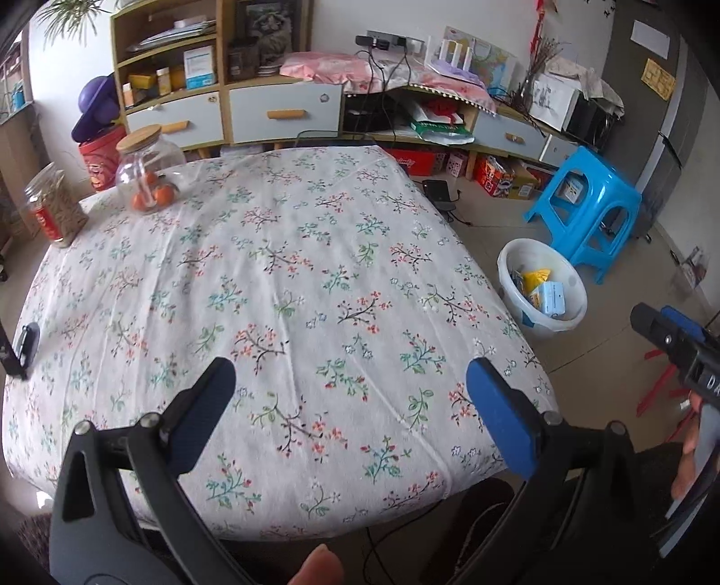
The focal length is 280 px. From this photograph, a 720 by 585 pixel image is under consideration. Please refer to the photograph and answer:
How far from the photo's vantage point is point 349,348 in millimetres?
267

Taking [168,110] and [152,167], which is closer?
[152,167]

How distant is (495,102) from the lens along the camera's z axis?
2.935 ft

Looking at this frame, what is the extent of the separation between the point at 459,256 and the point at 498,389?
309mm

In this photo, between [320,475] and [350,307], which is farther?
[350,307]

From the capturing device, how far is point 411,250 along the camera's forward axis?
0.363 meters

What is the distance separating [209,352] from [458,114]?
1220 millimetres

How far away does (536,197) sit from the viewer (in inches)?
47.99

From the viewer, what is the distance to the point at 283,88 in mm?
698

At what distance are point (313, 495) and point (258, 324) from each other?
17.6cm

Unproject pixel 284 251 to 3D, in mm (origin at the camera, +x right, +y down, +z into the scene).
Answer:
(-83, -40, 342)

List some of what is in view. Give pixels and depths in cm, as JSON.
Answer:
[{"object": "table", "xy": [288, 279], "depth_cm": 31.5}]

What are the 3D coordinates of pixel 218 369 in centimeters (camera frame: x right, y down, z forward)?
(-5.0, 3.3, 9.4)

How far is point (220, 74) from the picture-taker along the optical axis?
61.0cm

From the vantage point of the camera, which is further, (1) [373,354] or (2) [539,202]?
(2) [539,202]

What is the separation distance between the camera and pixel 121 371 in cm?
20.8

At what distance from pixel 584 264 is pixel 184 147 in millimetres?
1713

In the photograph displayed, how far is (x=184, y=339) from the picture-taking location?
0.248 meters
